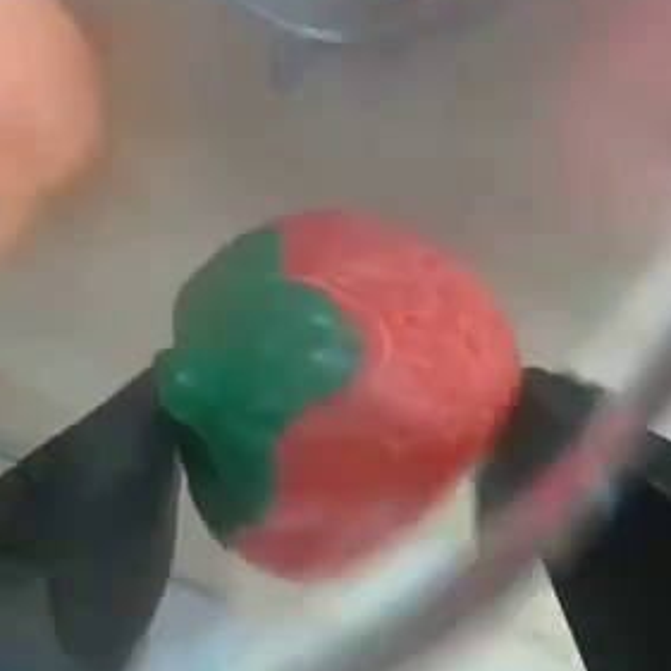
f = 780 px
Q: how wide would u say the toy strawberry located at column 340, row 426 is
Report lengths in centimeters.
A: approx. 4.1 centimeters
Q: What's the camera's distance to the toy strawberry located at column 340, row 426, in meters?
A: approx. 0.078 meters
